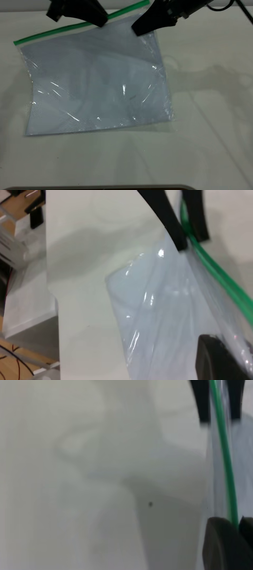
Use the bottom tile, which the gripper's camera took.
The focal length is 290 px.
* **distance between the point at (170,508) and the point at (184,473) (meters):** 0.046
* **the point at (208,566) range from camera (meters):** 0.119
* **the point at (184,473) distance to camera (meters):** 0.320
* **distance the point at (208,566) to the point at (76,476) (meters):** 0.217
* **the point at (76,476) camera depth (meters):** 0.314
